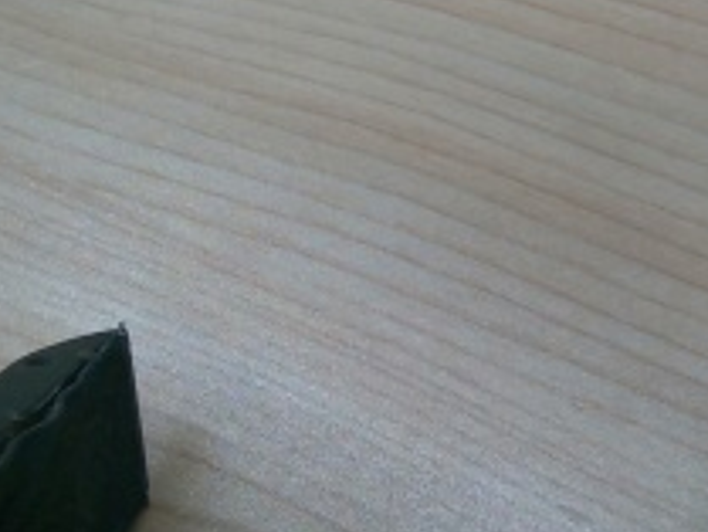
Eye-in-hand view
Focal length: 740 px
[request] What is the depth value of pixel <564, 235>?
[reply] 11.2 cm
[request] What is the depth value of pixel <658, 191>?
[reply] 11.4 cm
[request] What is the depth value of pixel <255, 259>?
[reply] 11.6 cm
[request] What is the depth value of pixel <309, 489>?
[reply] 9.7 cm
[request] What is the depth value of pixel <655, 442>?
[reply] 9.5 cm
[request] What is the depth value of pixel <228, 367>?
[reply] 10.7 cm
